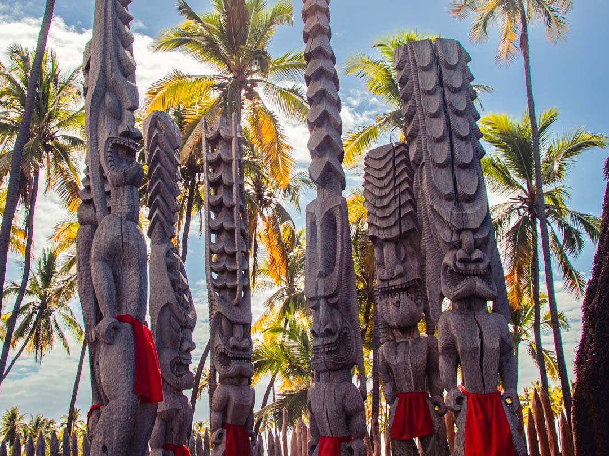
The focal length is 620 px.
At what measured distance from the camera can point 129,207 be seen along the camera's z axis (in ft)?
13.7

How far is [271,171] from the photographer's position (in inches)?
794

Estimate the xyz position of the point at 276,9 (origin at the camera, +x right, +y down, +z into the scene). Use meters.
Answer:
(-0.92, -7.18, 20.21)

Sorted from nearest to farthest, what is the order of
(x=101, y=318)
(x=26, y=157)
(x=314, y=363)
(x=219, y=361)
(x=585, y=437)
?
(x=101, y=318) < (x=314, y=363) < (x=219, y=361) < (x=585, y=437) < (x=26, y=157)

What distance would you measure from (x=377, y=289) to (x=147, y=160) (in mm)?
2990

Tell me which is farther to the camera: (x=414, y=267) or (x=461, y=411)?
(x=414, y=267)

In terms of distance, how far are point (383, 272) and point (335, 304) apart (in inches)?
35.3

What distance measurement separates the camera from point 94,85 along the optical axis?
179 inches

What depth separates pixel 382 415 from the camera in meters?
35.5

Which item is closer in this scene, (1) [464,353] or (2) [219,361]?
(1) [464,353]

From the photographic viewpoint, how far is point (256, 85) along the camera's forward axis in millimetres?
20380

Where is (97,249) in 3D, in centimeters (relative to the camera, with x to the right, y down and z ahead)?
(-138, 14, 404)

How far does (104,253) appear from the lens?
13.2 feet

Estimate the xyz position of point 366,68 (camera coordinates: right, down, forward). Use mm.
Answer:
(2075, -5400, 21002)

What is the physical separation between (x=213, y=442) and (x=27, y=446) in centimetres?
179

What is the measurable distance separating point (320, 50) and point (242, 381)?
11.8ft

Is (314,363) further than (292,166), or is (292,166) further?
(292,166)

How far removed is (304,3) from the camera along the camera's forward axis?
6.95 metres

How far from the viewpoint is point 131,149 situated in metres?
4.43

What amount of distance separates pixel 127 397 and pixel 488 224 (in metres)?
2.97

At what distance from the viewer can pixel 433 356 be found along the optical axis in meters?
5.96

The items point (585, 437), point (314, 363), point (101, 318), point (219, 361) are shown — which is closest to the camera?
point (101, 318)

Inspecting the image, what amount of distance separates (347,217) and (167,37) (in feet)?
50.9
